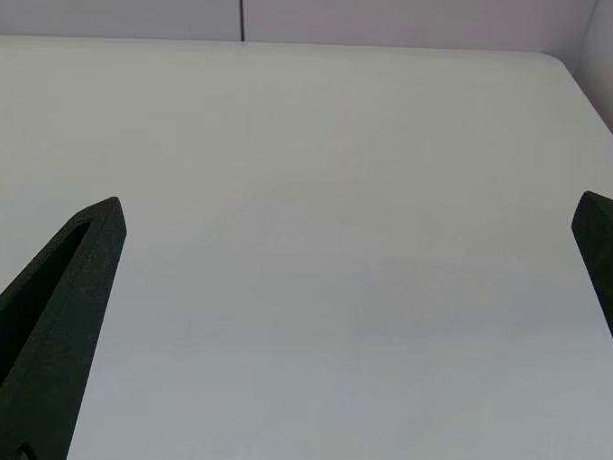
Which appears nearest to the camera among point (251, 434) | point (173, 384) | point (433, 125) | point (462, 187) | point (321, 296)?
point (251, 434)

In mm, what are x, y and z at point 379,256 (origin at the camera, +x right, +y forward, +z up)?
(48, 380, -17)

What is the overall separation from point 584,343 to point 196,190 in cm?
27.7

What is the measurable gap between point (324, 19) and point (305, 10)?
0.02 meters

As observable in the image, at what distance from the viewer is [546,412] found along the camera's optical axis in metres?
0.29

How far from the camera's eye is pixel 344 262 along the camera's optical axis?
0.38 m

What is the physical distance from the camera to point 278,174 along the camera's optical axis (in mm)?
455

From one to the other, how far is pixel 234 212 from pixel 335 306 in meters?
0.12

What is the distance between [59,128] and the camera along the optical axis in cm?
50.8

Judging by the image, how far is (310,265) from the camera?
373 mm

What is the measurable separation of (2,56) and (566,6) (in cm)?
61.0

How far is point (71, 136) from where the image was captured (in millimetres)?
497

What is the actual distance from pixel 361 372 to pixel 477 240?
141 mm

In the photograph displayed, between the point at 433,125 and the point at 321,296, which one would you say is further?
the point at 433,125

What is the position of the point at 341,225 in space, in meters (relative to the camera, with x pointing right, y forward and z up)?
(0.024, 0.405, 0.003)

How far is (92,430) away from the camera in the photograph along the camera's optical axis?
27.7cm

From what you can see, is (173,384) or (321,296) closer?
(173,384)

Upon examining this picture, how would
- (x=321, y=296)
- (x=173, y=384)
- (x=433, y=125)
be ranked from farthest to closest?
(x=433, y=125)
(x=321, y=296)
(x=173, y=384)

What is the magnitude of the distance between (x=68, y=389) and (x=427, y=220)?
34.6 centimetres

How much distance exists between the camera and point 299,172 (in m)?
0.46

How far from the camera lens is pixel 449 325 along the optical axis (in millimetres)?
335

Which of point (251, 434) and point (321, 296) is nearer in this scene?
point (251, 434)

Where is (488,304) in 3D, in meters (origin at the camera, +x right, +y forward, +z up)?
(0.108, 0.348, -0.044)
